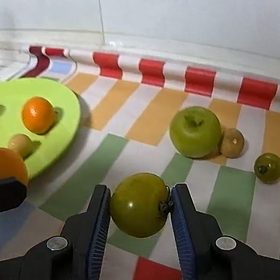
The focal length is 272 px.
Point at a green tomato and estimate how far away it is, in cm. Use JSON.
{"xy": [139, 205], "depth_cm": 10.7}
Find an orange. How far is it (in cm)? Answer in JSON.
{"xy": [2, 164], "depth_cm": 13.7}
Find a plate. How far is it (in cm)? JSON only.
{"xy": [66, 133], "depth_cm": 27.7}
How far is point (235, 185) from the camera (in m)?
0.233
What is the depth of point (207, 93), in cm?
34.4
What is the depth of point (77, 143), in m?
0.288
